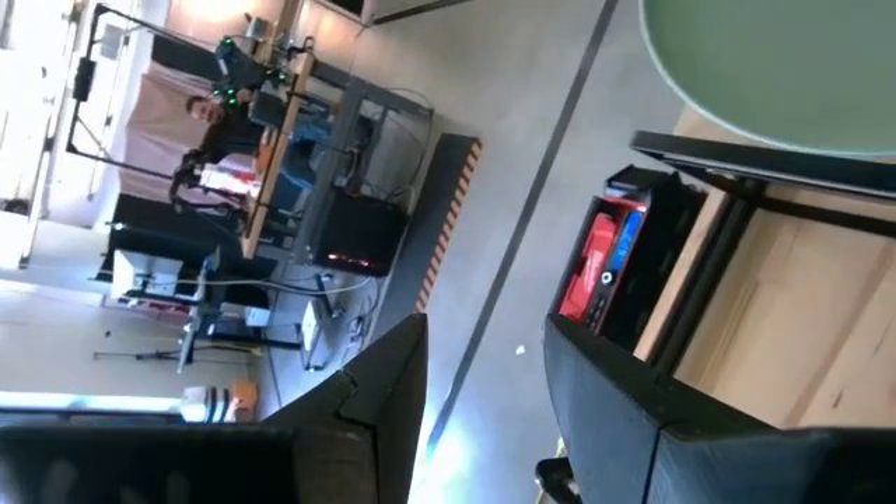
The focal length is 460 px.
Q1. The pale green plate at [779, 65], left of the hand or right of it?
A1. right

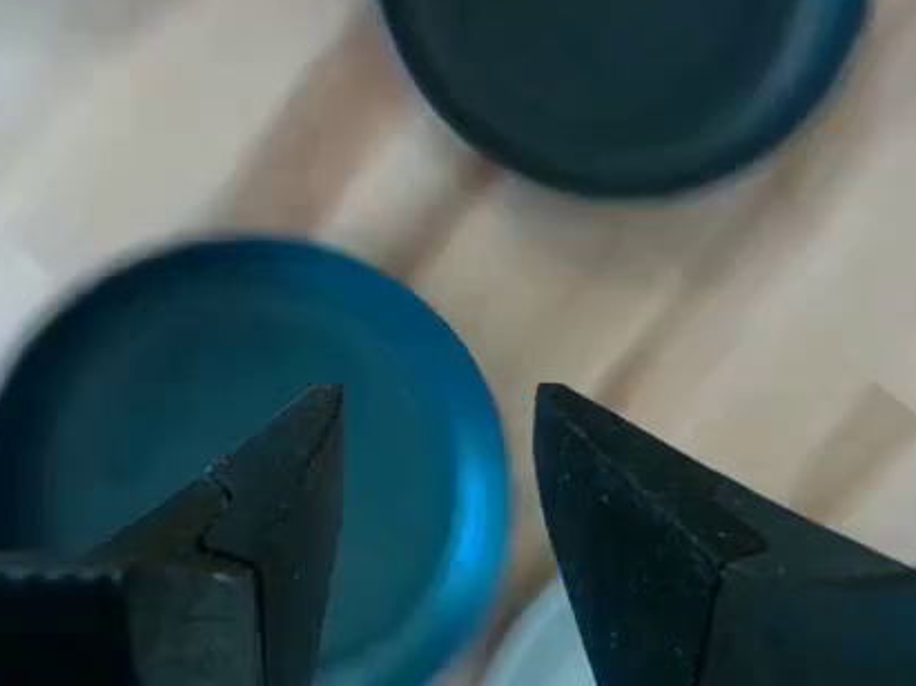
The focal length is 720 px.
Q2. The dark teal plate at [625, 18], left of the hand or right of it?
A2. right

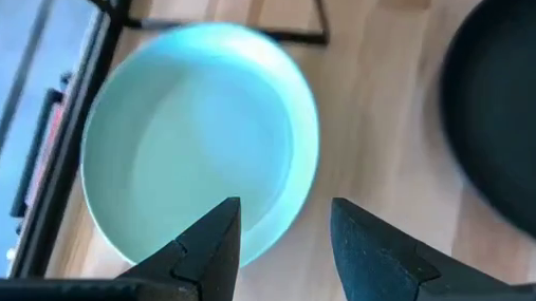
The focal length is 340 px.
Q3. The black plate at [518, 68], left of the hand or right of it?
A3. right

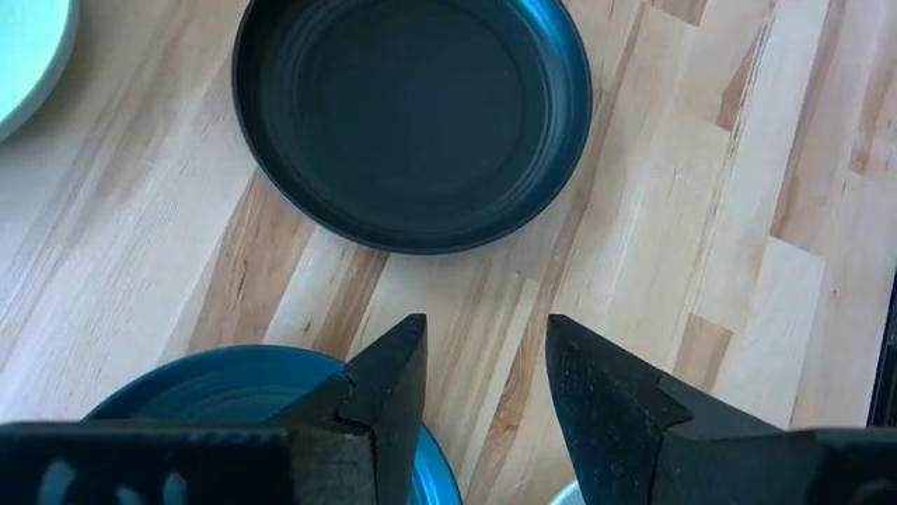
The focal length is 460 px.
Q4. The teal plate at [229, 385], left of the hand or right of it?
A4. left

